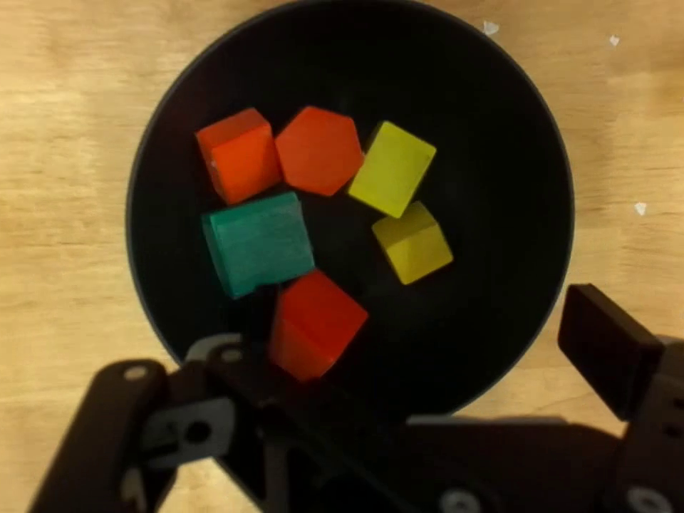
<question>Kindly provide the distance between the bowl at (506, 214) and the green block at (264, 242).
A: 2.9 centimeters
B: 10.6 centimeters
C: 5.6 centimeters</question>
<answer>B</answer>
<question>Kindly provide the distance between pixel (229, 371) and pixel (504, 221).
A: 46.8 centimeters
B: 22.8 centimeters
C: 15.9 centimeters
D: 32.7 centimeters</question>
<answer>C</answer>
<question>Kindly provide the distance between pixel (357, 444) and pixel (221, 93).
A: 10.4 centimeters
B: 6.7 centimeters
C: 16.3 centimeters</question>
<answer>C</answer>
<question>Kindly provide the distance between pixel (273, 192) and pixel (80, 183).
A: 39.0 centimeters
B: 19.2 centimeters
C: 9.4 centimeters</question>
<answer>C</answer>
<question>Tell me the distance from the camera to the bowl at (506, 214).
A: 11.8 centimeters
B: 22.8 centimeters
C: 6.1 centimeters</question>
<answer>B</answer>
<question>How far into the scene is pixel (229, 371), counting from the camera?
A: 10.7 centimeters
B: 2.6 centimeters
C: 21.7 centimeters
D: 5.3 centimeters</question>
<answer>A</answer>
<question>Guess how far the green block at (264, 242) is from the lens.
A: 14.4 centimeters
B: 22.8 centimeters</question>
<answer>B</answer>
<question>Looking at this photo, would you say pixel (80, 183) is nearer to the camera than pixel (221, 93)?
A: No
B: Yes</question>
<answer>A</answer>
